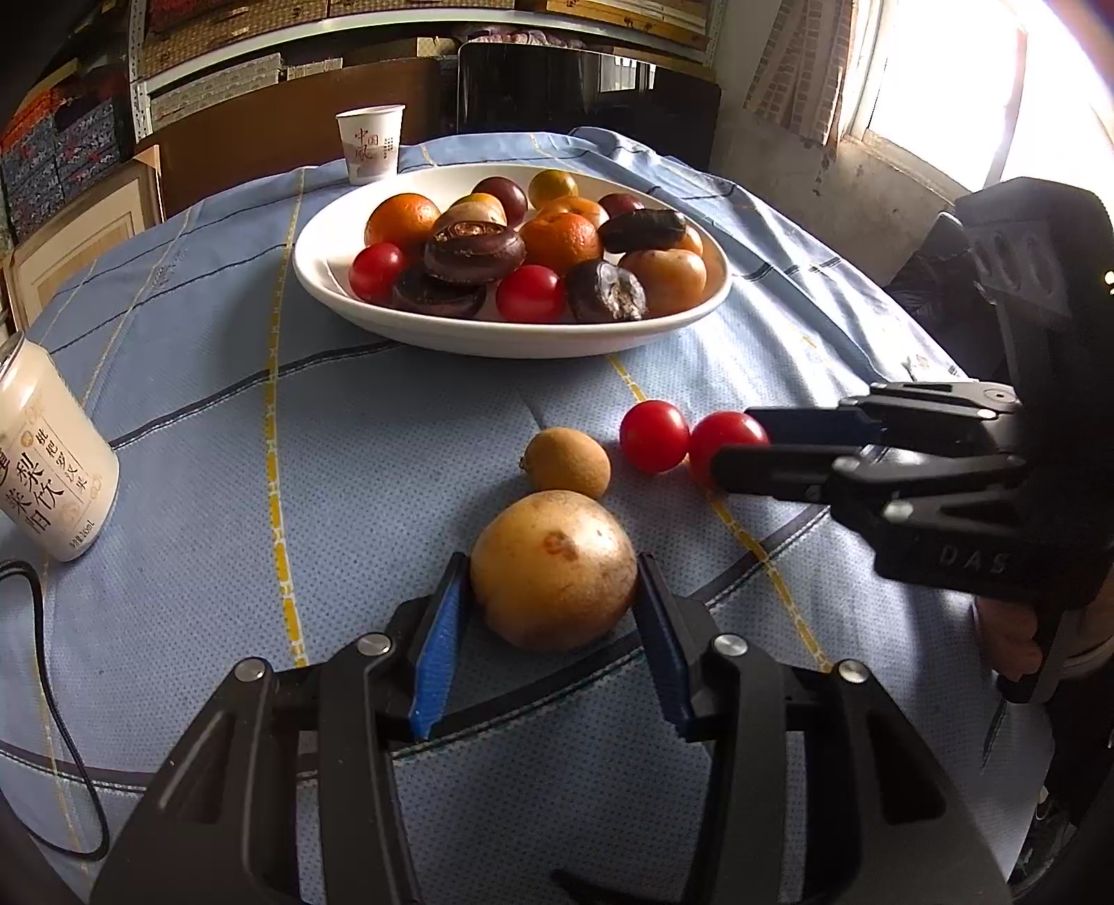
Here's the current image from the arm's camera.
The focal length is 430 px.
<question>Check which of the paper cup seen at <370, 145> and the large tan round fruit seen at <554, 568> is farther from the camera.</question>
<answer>paper cup</answer>
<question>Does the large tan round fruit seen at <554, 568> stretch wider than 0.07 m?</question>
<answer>No</answer>
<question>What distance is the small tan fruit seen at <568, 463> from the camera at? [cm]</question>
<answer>13.2</answer>
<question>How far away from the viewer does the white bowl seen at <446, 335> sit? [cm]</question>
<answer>14.8</answer>
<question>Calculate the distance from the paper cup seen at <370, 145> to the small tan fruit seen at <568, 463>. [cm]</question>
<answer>41.1</answer>
